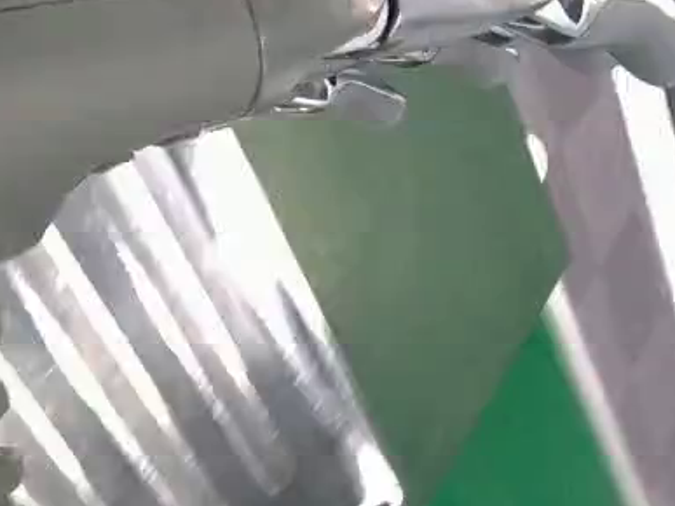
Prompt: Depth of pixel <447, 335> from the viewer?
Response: That's 55.6cm.

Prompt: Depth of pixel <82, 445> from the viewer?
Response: That's 28.4cm.

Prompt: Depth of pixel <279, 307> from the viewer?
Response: That's 35.7cm.

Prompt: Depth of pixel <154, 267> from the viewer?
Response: That's 31.7cm.

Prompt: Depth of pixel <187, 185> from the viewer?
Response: That's 33.2cm.

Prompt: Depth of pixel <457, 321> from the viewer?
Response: That's 56.8cm.

